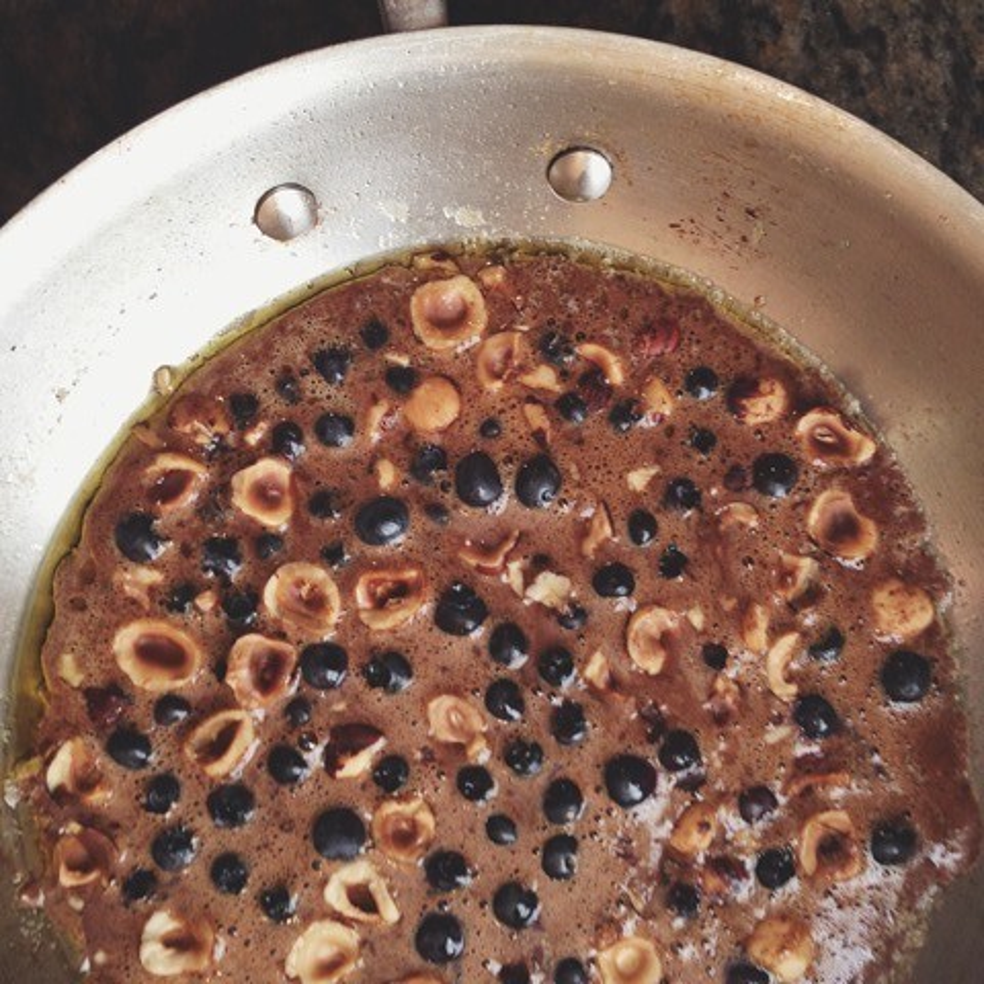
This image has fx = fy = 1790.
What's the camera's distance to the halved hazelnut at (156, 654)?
37.8 cm from the camera.
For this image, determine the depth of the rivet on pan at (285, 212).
The depth is 38.7 cm.
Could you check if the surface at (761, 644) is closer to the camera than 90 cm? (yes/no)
Yes
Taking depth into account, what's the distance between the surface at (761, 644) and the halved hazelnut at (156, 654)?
~12.8 cm
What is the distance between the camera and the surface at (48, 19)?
Looks like 40.1 cm.
